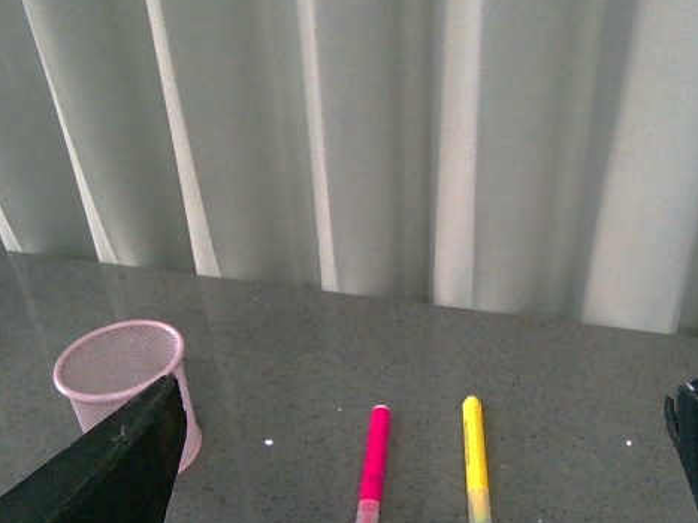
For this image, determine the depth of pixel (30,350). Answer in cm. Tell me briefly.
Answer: 62.5 cm or so.
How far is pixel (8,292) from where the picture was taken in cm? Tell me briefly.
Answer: Pixel (8,292) sits about 73.3 cm away.
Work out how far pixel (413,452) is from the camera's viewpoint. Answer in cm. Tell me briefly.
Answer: 47.8 cm from the camera.
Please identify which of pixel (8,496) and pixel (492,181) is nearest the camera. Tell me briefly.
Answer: Looks like pixel (8,496).
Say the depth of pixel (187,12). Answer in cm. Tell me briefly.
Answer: Maybe 57.7 cm.
